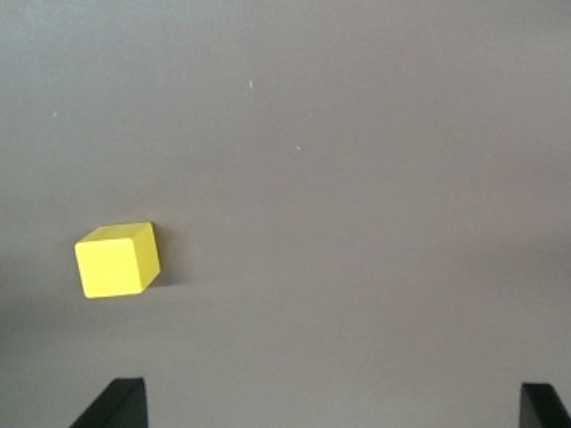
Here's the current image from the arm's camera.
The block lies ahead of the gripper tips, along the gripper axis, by 35 centimeters.
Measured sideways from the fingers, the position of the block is 20 centimeters left.
